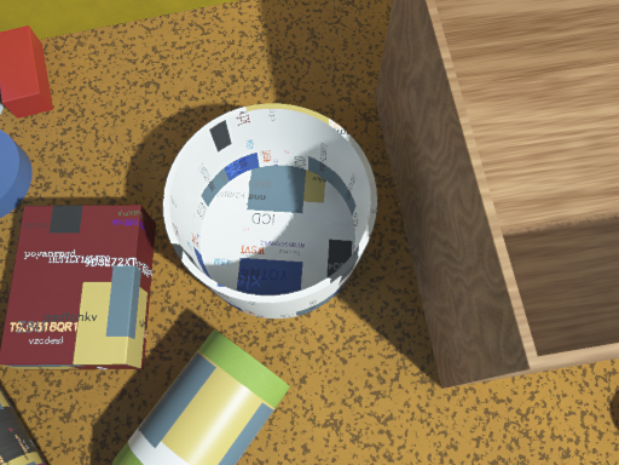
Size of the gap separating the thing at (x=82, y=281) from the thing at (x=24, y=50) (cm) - 9.2 cm
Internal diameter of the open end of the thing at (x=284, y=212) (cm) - 11.6 cm
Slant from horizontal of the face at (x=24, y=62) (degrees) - 0 degrees
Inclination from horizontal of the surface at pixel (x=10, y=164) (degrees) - 0 degrees
